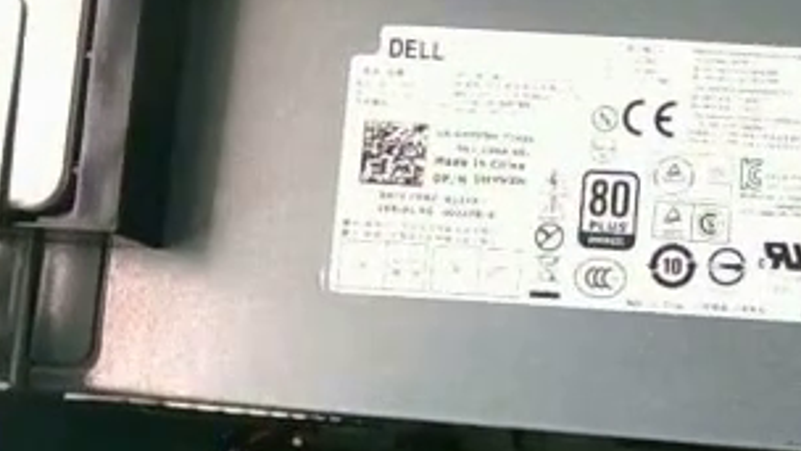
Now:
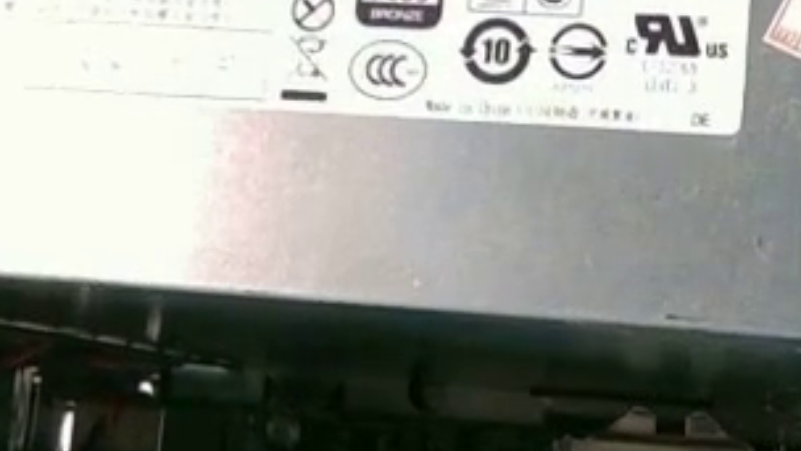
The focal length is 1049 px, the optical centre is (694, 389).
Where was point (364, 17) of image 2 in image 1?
[584, 241]
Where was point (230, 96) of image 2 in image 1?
[494, 294]
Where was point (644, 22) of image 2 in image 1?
[770, 247]
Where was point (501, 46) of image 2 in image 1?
[675, 262]
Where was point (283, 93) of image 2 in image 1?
[530, 293]
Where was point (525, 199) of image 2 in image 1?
[692, 365]
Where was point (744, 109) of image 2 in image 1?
out of view
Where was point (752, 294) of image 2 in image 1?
out of view
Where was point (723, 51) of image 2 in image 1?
out of view
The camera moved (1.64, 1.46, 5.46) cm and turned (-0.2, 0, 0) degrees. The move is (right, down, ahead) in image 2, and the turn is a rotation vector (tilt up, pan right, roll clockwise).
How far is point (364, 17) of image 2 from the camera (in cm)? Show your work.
Match in image 1: (584, 241)
Lens distortion: small
Without the rotation = (584, 241) rotated by (0.2, 0, 0) degrees = (584, 237)
Shift in x = 584 - 364 = 220 px
Pixels from centre = 584 - 694 = -110 px
Depth = (focal length * move right - pixels from centre * move ahead) / shift = (1049 * 1.64 - (-110) * 5.46) / 220 = (1720.36 - (-600.6)) / 220 = 2320.96 / 220 = 10.5 cm
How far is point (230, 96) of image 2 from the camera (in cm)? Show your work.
Match in image 1: (494, 294)
Lens distortion: small
Without the rotation = (494, 294) rotated by (0.2, 0, 0) degrees = (494, 290)
Shift in x = 494 - 230 = 264 px
Pixels from centre = 494 - 694 = -200 px
Depth = (focal length * move right - pixels from centre * move ahead) / shift = (1049 * 1.64 - (-200) * 5.46) / 264 = (1720.36 - (-1092)) / 264 = 2812.36 / 264 = 10.7 cm
